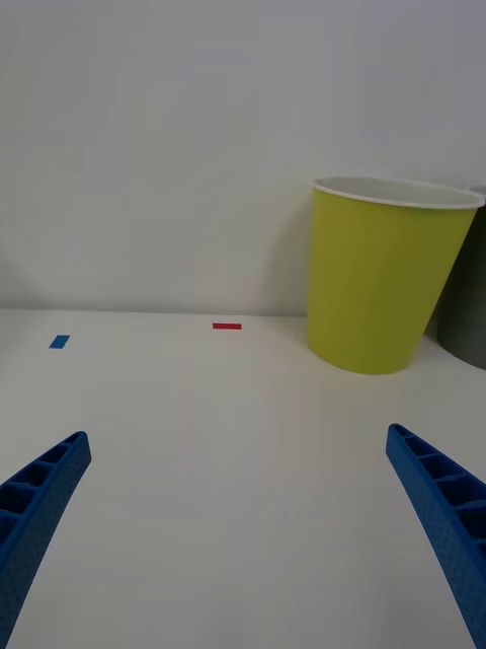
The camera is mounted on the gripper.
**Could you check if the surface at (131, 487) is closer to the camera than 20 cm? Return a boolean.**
false

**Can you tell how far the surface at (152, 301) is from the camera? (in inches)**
25.7 in

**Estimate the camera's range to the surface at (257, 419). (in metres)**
0.444 m

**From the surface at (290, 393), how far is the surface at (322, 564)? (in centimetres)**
21.3 cm

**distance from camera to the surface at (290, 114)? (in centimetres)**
53.7 cm

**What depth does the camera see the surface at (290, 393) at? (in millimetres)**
488 mm

